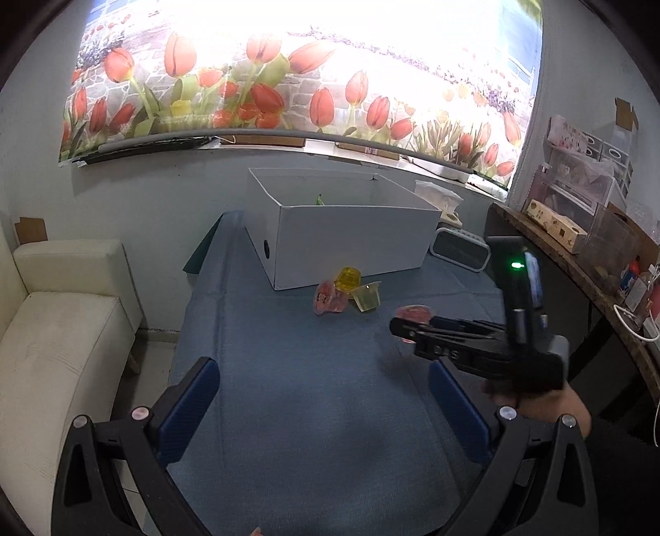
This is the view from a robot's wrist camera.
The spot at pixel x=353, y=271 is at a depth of 36.1cm.
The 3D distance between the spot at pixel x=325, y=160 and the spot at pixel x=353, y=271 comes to 38.4cm.
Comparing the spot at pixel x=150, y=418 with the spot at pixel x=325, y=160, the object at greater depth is the spot at pixel x=325, y=160.
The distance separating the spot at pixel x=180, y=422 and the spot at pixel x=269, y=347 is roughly 19.9cm.
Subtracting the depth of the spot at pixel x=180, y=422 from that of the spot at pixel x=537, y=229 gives 54.8cm.
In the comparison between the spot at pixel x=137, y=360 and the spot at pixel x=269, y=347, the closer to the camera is the spot at pixel x=269, y=347.
